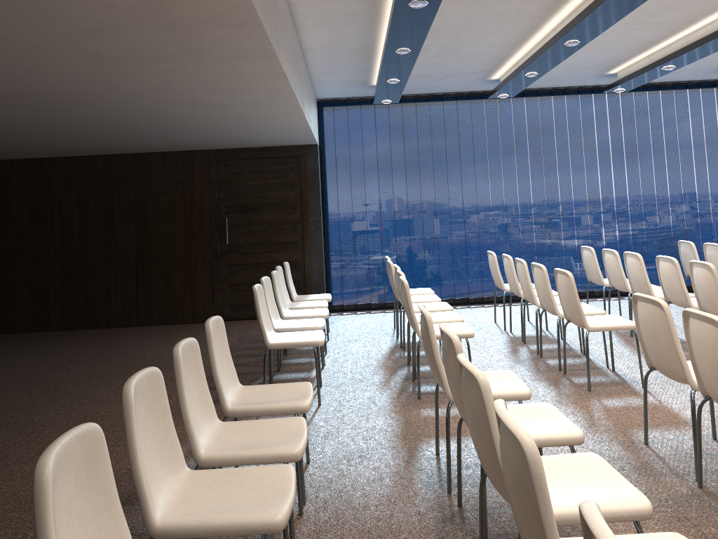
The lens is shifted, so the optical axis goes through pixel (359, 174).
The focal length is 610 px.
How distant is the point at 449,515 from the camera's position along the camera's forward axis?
2.86m

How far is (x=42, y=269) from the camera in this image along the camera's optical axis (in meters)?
8.70

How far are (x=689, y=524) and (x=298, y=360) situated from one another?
4025 millimetres

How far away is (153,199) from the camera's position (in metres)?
8.78

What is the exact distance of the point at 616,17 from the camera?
5.06 m

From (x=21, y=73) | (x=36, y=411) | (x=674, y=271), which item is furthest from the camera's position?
(x=674, y=271)

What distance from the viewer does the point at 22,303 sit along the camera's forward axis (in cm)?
866

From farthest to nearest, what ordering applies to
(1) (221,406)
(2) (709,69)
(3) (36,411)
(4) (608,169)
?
(4) (608,169) > (2) (709,69) > (3) (36,411) > (1) (221,406)

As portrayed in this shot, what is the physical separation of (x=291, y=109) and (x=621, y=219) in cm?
567

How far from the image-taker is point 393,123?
30.0 ft

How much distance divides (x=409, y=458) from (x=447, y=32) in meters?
3.98

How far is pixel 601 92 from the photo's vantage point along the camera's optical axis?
9.24 metres

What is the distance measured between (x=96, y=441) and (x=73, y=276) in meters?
7.78

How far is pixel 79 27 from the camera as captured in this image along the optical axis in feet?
10.5

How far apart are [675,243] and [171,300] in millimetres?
7377

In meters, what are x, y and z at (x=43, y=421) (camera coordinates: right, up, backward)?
(-2.35, -1.84, -4.59)

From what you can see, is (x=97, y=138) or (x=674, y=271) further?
(x=97, y=138)

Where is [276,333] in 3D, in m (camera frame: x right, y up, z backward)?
(-0.68, -1.31, -5.08)

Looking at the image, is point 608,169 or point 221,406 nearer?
point 221,406

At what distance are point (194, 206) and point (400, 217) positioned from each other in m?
2.97

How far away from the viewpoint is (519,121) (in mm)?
9180

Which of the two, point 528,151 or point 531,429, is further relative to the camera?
point 528,151

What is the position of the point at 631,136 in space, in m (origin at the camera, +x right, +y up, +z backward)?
(4.07, 0.57, -9.19)
